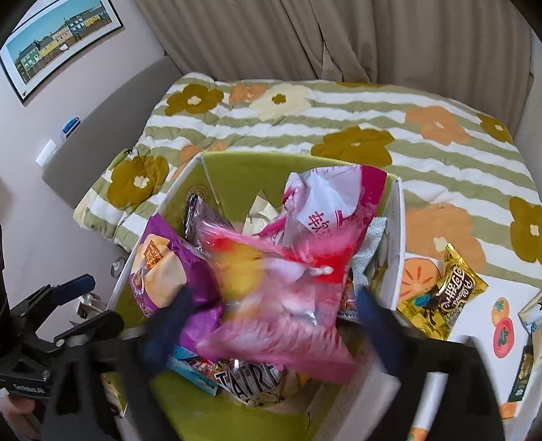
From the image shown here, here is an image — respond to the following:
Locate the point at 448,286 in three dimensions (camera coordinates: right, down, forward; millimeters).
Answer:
(197, 71, 170)

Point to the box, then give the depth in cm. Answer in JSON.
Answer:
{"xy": [392, 242], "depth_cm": 17.2}

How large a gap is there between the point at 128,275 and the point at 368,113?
891mm

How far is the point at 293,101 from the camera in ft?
2.755

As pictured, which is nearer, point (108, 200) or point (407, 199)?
point (407, 199)

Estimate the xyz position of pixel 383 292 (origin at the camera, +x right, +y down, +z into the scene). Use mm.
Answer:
(94, 59, 154)

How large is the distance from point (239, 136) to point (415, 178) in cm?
66.7

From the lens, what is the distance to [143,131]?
0.896 m

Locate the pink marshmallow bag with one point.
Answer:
[282, 302]

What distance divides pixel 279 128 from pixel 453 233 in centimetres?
70.0

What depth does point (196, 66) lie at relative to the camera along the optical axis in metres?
1.091

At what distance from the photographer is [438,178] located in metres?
0.495

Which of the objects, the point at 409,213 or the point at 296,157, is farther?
the point at 409,213

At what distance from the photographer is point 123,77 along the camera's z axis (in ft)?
2.686

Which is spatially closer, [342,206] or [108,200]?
[342,206]

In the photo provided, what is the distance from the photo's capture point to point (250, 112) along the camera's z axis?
88.3 cm

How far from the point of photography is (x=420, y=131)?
1.966ft

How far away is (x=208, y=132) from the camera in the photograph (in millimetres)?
881

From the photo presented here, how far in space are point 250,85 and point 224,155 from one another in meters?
1.041
